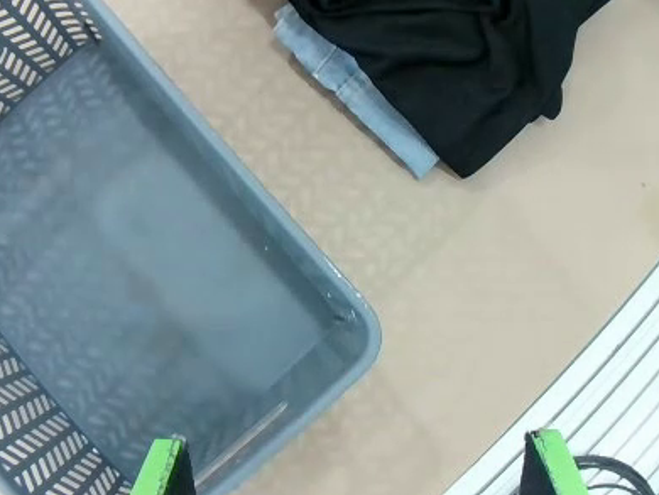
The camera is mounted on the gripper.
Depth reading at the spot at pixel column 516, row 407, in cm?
43.4 cm

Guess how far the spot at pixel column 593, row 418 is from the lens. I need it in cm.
58.3 cm

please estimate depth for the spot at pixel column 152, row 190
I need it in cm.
41.8 cm

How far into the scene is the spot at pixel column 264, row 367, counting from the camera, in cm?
42.0 cm

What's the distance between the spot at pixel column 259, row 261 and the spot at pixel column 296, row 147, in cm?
8.4 cm

